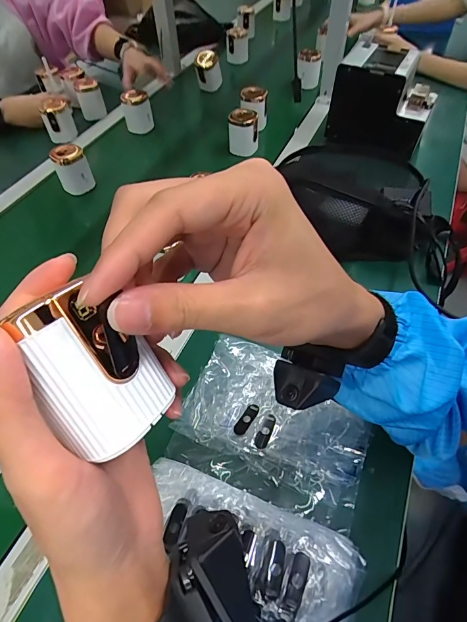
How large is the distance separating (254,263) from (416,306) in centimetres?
18.6

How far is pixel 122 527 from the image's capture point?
17.3cm

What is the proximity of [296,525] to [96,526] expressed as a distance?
244 mm

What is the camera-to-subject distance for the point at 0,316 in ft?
0.609

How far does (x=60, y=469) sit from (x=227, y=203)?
12.4cm

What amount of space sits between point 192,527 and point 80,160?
0.675 m

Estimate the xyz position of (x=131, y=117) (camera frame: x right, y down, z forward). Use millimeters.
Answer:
(-231, -441, 849)

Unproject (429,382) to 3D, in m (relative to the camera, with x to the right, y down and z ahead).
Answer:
(0.151, 0.055, 0.288)

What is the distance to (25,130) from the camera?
2.825ft

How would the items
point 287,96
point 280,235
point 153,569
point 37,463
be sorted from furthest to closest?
point 287,96
point 153,569
point 280,235
point 37,463

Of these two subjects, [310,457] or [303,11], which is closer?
[310,457]

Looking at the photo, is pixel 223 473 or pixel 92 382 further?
pixel 223 473

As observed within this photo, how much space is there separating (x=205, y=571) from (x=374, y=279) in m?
0.495

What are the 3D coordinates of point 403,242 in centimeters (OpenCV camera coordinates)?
(25.7, -10.3, 56.3)

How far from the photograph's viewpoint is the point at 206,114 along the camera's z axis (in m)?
1.067

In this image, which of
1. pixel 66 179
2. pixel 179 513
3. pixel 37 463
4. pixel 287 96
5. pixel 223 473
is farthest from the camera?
pixel 287 96

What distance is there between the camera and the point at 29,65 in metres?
0.987

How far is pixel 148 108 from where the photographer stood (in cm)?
85.2

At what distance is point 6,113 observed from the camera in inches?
32.91

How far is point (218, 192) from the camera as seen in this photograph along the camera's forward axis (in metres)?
0.148

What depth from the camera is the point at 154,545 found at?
20.0cm

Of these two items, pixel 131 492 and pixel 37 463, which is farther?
pixel 131 492

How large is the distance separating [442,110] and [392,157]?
0.817 feet
